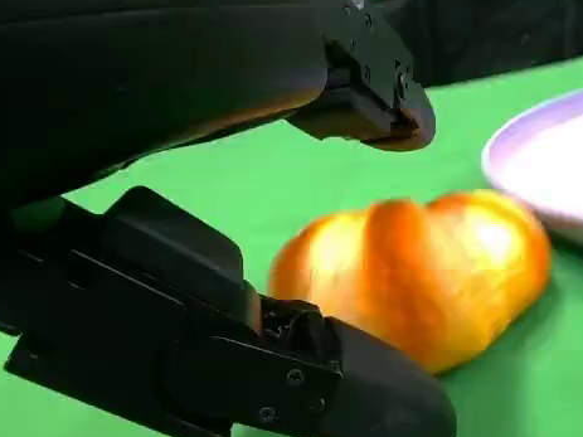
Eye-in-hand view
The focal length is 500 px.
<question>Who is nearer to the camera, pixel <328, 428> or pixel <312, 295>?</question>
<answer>Pixel <328, 428>.</answer>
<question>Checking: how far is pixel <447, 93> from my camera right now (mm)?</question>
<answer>About 517 mm.</answer>
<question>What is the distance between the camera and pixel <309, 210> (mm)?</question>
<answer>About 324 mm.</answer>
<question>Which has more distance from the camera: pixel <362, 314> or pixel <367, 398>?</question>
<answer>Pixel <362, 314>.</answer>
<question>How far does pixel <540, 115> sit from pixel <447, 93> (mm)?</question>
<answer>About 237 mm.</answer>
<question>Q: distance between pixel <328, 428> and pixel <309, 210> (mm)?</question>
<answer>About 240 mm.</answer>
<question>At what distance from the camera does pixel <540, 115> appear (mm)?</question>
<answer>About 291 mm.</answer>
